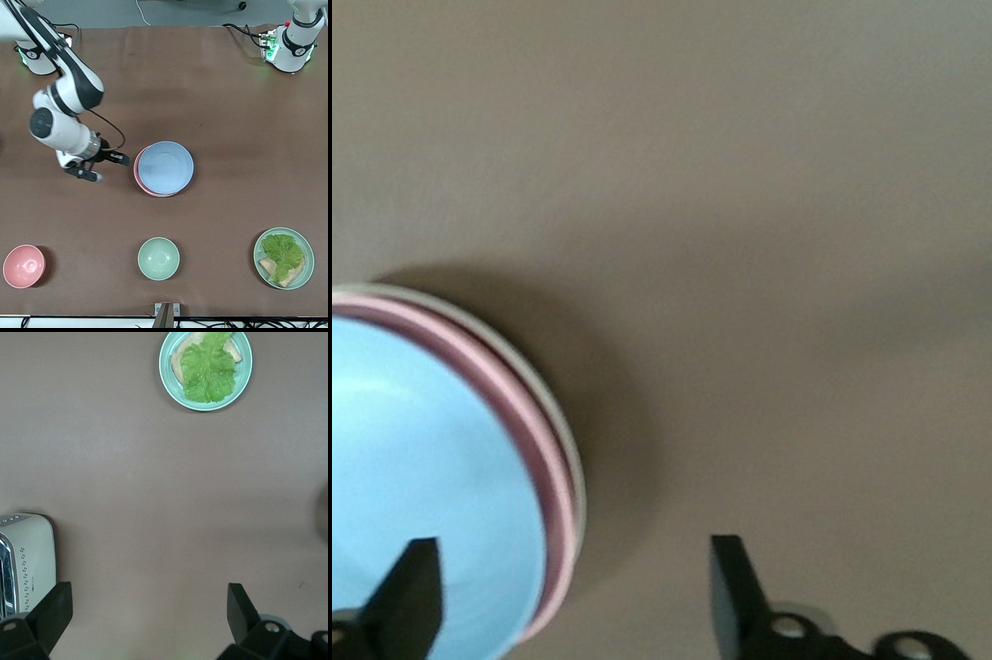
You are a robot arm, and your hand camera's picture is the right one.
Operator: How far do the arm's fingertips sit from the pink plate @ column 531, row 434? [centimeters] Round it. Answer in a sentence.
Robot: The distance from the fingertips to the pink plate @ column 531, row 434 is 12 centimeters.
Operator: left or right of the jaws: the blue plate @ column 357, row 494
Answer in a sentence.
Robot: In the photo, the blue plate @ column 357, row 494 is found to the left of the gripper.
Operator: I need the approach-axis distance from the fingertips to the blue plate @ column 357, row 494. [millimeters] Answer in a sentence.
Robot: Depth-wise, along the approach, the blue plate @ column 357, row 494 lies in front of the fingers by 160 millimeters.
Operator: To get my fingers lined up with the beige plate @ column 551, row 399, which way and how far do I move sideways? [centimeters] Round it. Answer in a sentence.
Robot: In the left-right direction, the beige plate @ column 551, row 399 is displaced from the claw by 2 centimeters to the left.
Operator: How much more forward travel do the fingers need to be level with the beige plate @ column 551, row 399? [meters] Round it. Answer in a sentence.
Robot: Counting only the direction the gripper points, the beige plate @ column 551, row 399 is ahead of the jaw tips by 0.14 meters.
